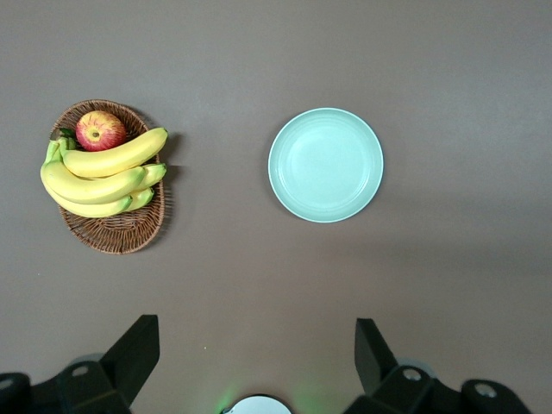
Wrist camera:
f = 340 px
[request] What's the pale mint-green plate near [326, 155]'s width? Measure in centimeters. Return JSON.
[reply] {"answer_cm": 19.7}
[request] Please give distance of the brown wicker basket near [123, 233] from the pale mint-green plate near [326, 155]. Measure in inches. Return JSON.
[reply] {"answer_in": 16.2}
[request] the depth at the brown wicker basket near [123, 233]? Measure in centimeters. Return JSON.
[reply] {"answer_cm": 64.0}
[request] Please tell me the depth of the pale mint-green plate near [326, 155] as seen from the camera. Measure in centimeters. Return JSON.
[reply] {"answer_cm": 59.5}
